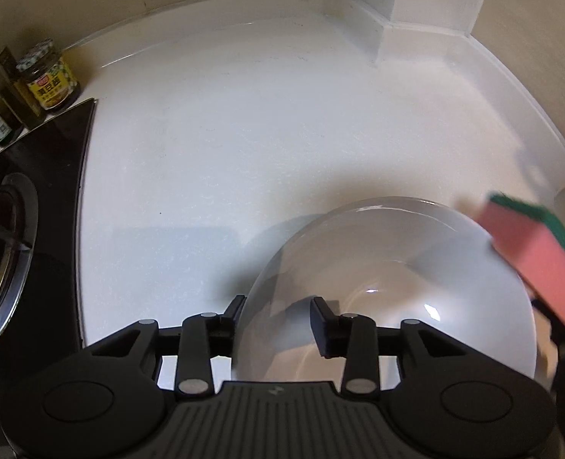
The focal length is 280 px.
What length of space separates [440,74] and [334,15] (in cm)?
19.7

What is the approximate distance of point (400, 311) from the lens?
7.10 inches

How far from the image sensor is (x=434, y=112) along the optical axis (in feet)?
0.965

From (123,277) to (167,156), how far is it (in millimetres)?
124

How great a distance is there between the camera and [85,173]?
250 mm

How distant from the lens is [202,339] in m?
0.083

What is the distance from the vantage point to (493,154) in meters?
0.271

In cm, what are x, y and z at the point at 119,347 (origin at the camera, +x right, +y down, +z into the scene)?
(-5.1, 3.7, 7.3)

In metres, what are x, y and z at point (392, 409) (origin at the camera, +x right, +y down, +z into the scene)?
(0.023, 0.038, 0.048)

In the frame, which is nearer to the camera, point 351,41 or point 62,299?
point 62,299

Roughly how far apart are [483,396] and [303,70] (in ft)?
1.185

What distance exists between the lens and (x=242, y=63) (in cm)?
32.3

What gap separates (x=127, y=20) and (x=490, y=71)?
53.3cm

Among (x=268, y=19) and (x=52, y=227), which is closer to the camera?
(x=52, y=227)

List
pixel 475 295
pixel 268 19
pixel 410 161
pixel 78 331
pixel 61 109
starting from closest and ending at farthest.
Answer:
pixel 475 295, pixel 78 331, pixel 410 161, pixel 61 109, pixel 268 19

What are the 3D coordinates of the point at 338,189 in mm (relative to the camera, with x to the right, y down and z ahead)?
(49, -35, 244)

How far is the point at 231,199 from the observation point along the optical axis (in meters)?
0.239

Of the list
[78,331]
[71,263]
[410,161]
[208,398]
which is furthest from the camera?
[410,161]

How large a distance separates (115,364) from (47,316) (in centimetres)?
21.6

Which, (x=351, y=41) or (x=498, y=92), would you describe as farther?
(x=351, y=41)

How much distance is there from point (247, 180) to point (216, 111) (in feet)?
0.331

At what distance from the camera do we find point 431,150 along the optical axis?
0.267 meters

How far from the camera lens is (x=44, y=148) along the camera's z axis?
268mm
